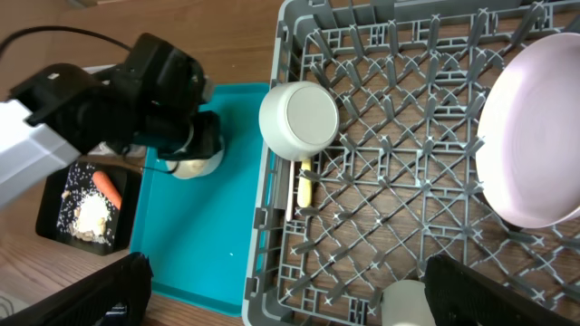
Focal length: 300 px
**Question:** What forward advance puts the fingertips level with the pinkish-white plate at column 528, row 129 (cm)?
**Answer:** 22.3 cm

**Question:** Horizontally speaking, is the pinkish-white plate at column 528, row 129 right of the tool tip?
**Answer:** yes

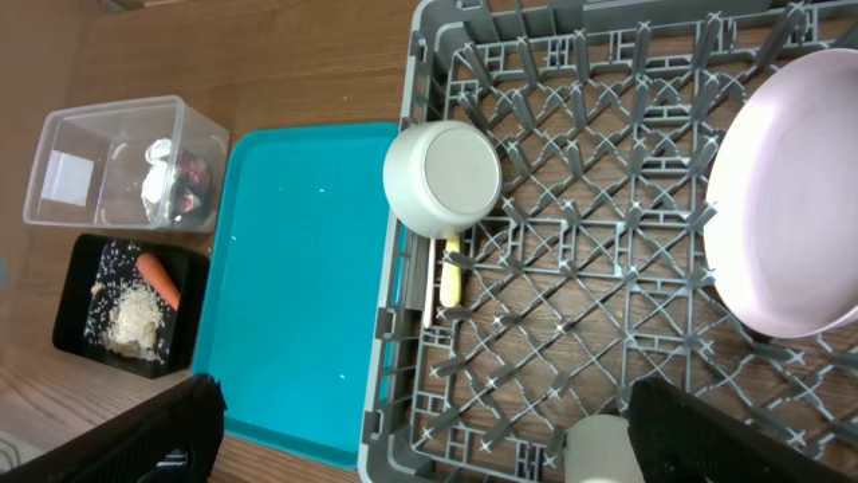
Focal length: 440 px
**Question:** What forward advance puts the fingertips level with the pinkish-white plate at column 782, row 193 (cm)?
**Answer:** 22.2 cm

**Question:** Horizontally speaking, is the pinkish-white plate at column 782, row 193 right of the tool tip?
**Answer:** yes

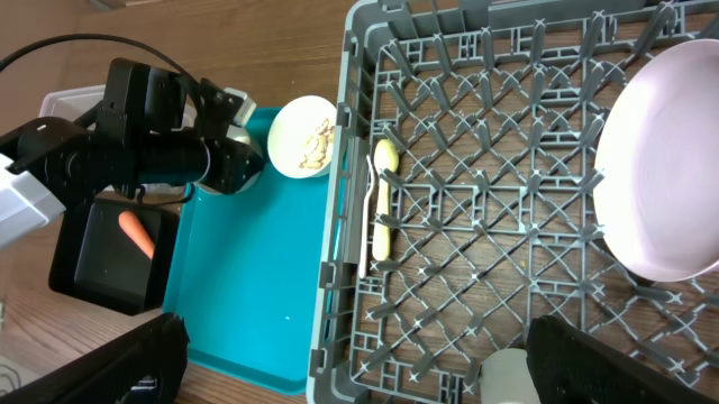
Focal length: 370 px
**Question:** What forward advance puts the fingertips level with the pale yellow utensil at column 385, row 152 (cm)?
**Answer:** 37.8 cm

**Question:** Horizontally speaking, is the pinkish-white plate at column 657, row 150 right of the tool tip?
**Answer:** yes

